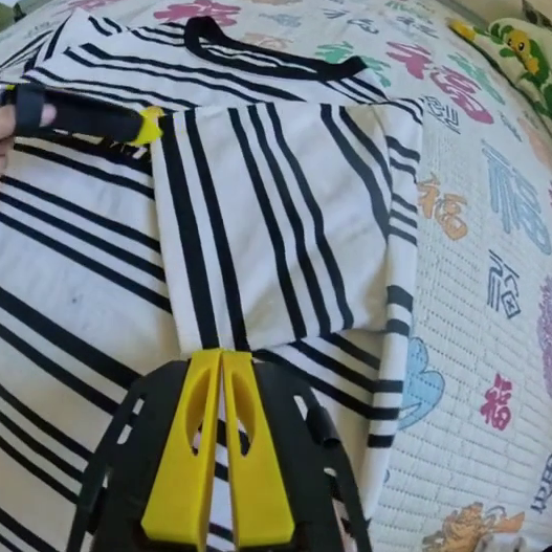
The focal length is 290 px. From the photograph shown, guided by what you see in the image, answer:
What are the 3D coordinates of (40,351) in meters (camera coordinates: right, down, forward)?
(-0.144, 0.038, 0.139)

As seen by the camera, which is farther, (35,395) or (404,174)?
(404,174)

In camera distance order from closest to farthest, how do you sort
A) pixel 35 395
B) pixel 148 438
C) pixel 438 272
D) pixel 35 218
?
pixel 148 438, pixel 35 395, pixel 35 218, pixel 438 272

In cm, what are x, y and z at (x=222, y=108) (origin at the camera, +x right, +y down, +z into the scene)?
(-3.9, -14.6, 23.9)

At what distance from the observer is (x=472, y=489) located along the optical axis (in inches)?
6.47

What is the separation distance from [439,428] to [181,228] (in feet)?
0.734

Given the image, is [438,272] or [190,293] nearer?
[190,293]

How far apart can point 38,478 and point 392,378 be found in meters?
0.228

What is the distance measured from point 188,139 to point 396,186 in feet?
0.531

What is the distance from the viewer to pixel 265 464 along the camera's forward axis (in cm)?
6.3

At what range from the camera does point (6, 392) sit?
0.406 ft

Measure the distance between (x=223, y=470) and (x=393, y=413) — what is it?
0.104 m

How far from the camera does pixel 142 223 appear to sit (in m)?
0.185

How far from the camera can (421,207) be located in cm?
24.4

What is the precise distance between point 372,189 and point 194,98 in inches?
6.59

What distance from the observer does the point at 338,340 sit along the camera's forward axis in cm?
17.8

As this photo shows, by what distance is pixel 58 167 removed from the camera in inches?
7.60

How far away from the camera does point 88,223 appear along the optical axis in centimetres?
17.8

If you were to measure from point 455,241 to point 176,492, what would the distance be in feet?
0.898

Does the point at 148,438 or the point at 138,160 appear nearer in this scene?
the point at 148,438

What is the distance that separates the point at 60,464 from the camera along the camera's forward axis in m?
0.116

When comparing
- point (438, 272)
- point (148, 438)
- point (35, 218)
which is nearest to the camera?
point (148, 438)

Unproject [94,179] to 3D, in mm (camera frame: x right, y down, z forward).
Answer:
(-129, -80, 193)
